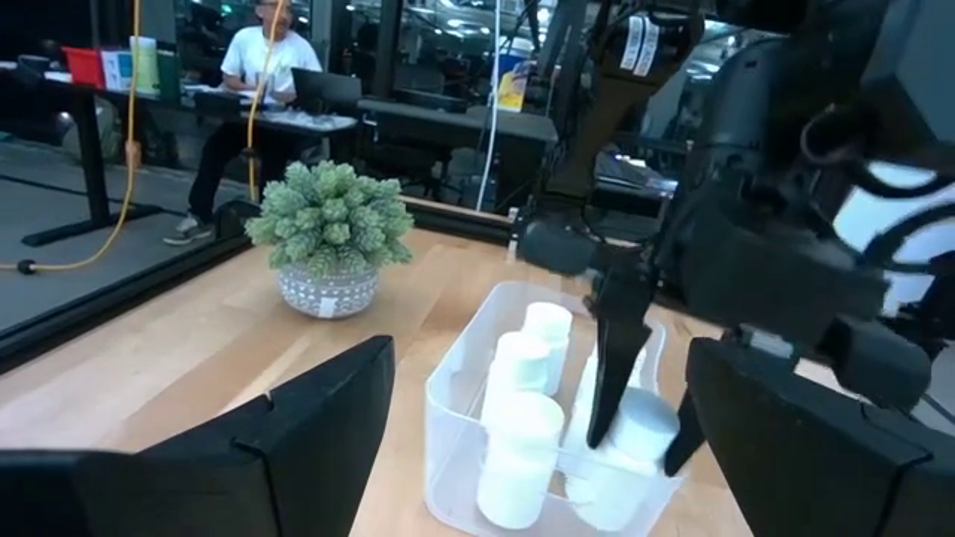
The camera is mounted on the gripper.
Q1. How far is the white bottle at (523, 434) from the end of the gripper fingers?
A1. 14.8 cm.

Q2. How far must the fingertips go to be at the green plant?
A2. Approximately 33.7 cm.

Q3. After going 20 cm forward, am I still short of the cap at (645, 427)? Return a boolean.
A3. false

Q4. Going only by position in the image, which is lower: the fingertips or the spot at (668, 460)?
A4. In the image, the spot at (668, 460) appears lower than the fingertips.

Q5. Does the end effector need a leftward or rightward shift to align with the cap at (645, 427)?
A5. Right, no doubt.

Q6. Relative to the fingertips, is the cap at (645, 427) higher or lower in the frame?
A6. The cap at (645, 427) is lower in the frame.

